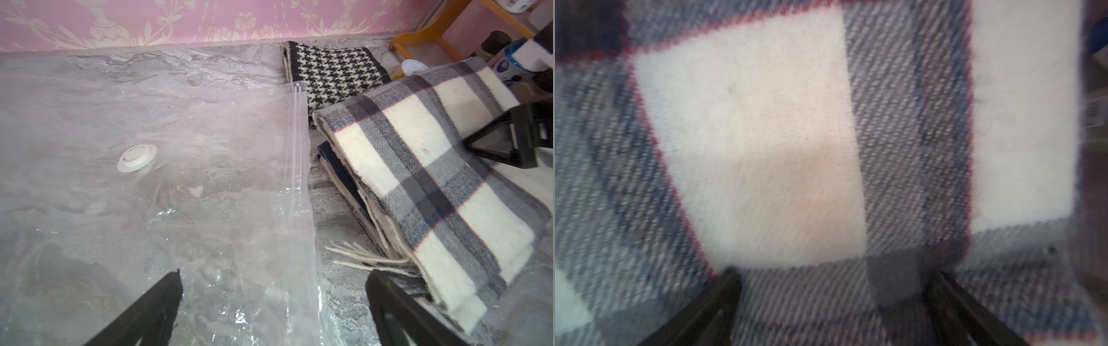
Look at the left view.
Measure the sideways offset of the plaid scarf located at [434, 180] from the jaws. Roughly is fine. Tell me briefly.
Approximately 20cm right.
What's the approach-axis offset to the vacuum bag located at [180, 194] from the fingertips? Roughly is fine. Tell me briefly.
Around 18cm to go.
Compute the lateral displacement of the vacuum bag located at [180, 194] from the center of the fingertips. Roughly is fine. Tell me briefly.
Should be 14cm left.
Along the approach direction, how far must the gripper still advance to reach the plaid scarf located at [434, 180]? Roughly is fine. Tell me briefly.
About 14cm along the axis.
